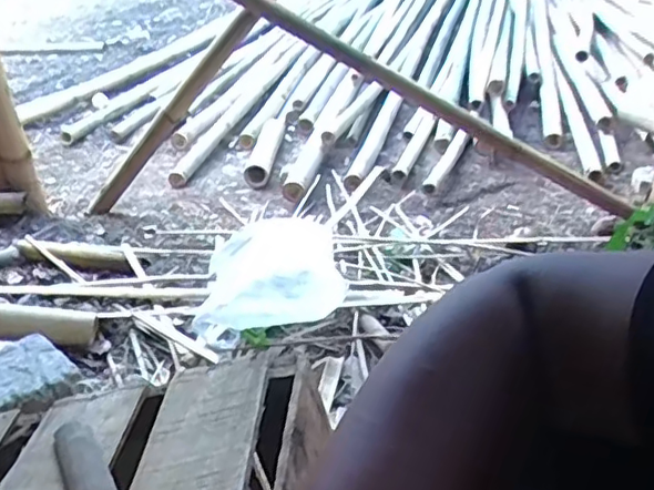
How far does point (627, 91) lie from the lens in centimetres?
245.0

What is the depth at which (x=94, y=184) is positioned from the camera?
7.301 feet

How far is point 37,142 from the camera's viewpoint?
103.43 inches

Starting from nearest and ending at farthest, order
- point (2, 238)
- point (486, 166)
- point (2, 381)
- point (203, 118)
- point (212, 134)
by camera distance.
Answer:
point (2, 381), point (2, 238), point (486, 166), point (212, 134), point (203, 118)

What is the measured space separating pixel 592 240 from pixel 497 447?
4.431 feet

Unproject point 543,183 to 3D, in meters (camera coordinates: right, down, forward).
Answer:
(0.587, -0.167, 1.879)

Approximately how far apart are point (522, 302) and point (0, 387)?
3.472 ft

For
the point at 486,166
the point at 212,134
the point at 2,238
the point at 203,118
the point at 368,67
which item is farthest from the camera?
the point at 203,118

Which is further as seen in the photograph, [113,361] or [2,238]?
[2,238]

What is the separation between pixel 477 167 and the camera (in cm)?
198.9

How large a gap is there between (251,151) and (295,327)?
43.38 inches

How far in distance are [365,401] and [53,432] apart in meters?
0.38

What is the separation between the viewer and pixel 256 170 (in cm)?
215.8

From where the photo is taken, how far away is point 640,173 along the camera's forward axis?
172.3cm

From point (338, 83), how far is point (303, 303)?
3.843 feet

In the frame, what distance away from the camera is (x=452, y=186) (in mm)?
1951

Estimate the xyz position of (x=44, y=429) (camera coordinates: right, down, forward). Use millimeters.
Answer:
(-239, 157, 589)

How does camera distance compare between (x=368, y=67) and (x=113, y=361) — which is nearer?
(x=113, y=361)

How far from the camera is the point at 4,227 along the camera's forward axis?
1.84 metres

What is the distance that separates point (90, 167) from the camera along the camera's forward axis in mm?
2367

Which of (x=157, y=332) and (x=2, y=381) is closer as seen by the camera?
(x=2, y=381)

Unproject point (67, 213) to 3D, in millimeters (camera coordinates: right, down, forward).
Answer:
(-745, -91, 1990)

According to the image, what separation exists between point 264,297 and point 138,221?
67.8cm
